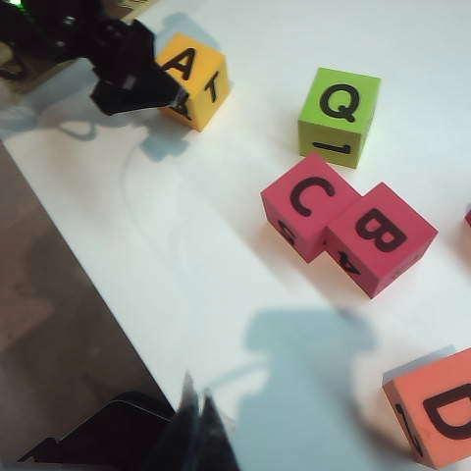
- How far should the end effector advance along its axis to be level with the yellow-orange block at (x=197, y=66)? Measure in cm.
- Approximately 33 cm.
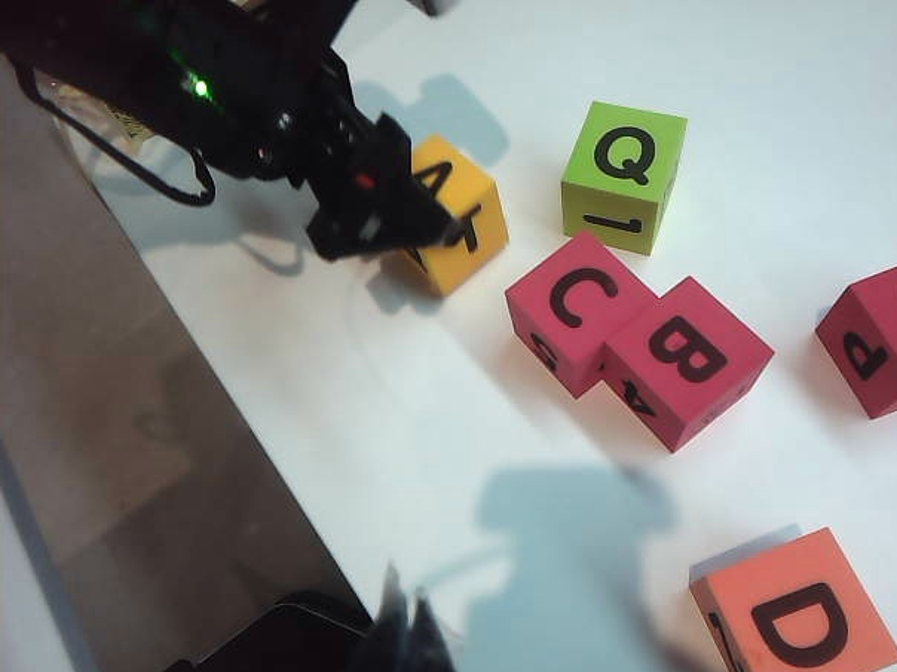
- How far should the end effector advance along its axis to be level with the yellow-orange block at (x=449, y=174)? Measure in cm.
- Approximately 28 cm.
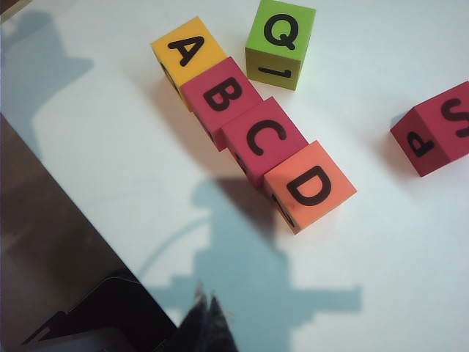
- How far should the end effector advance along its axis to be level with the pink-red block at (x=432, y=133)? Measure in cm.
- Approximately 17 cm.
